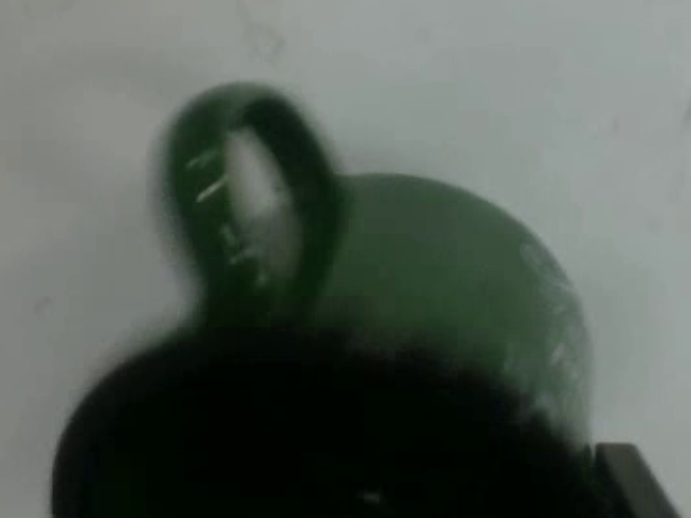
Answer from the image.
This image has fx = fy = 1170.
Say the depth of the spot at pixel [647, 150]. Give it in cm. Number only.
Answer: 24.1
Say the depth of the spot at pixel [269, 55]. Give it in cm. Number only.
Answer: 25.6
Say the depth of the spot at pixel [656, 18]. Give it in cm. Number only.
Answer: 23.8
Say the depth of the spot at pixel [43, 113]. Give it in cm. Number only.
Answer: 26.8
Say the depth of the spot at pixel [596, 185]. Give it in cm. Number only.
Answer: 24.4
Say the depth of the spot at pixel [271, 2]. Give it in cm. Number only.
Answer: 25.5
